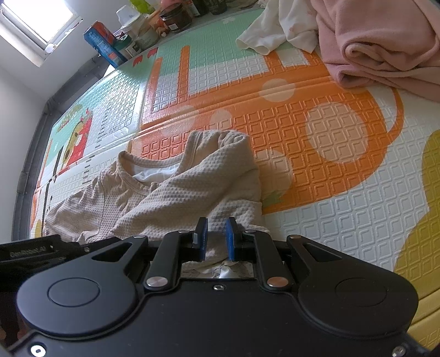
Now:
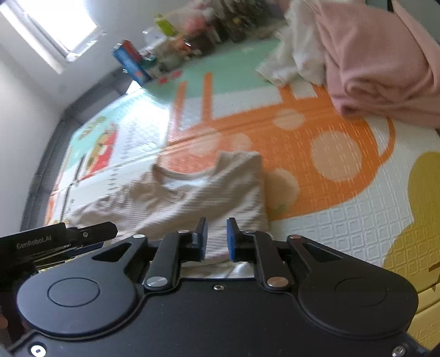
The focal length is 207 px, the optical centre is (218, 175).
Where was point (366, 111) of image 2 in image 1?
[368, 79]
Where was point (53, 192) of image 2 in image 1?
[36, 190]
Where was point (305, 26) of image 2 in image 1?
out of view
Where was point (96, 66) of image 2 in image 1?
[75, 55]
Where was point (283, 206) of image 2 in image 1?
[276, 196]
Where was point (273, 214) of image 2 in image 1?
[264, 205]
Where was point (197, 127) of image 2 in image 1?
[172, 106]
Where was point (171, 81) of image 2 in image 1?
[146, 59]
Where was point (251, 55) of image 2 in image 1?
[232, 25]
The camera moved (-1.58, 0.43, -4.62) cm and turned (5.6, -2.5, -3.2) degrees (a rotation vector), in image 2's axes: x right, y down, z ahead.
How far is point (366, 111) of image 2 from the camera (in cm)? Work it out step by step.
Same point in image 1: (368, 79)
Lens distortion: too large to triangulate
Estimated depth ≈ 22.6 cm
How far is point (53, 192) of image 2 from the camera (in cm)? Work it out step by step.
Same point in image 1: (36, 190)
Lens distortion: too large to triangulate
Estimated depth ≈ 58.1 cm
